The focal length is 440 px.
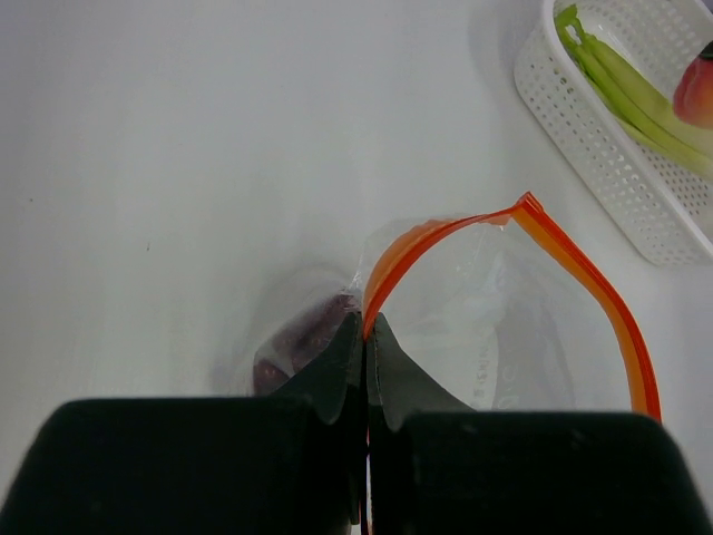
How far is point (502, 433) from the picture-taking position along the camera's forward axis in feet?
0.106

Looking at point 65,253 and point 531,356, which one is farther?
point 531,356

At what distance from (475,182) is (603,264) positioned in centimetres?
16.9

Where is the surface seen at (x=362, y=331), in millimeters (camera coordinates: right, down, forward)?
(0, 18, 124)

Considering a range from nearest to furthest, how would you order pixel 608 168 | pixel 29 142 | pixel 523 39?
pixel 29 142
pixel 608 168
pixel 523 39

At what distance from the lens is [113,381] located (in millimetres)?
302

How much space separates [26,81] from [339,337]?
364 millimetres

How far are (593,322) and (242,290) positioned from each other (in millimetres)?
379

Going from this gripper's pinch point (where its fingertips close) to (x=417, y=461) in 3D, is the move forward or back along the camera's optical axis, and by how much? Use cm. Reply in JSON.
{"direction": "back", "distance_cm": 11.7}

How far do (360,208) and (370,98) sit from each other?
0.379 feet

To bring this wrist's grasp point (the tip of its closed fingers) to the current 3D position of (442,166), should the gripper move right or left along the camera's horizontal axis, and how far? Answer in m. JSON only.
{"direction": "right", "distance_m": 0.078}

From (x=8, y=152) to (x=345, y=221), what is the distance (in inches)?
10.13

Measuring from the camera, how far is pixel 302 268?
36.2cm

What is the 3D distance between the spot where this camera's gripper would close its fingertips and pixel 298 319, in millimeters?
210

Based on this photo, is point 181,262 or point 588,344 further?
point 588,344

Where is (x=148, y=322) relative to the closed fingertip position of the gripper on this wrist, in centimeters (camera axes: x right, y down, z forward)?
(-15.8, 2.1, 16.8)

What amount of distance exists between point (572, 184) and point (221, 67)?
1.236ft

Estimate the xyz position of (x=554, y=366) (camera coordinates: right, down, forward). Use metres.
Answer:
(0.202, 0.103, 0.455)

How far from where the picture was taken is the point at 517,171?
45.6 cm

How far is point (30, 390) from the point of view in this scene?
0.287m

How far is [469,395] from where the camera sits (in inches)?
16.21

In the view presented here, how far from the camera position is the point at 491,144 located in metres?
0.453

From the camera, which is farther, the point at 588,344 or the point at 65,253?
the point at 588,344

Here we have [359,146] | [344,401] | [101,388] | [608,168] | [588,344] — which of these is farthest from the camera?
[588,344]

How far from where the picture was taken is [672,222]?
1.356 feet

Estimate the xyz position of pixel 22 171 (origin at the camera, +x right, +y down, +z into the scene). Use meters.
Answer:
(-0.248, -0.071, 0.315)

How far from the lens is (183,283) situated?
0.331 meters
